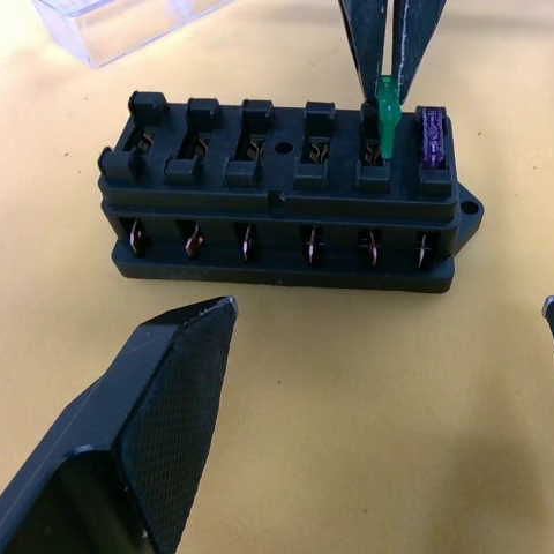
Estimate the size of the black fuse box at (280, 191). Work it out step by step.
Actual span ≈ 10.1 cm
Opposite edges: (99, 182), (479, 202)
Span in the image = sqrt((479 - 99)^2 + (202 - 182)^2) = 381 px
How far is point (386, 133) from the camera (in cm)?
11.1
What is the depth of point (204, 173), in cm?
11.3
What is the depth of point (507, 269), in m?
0.130
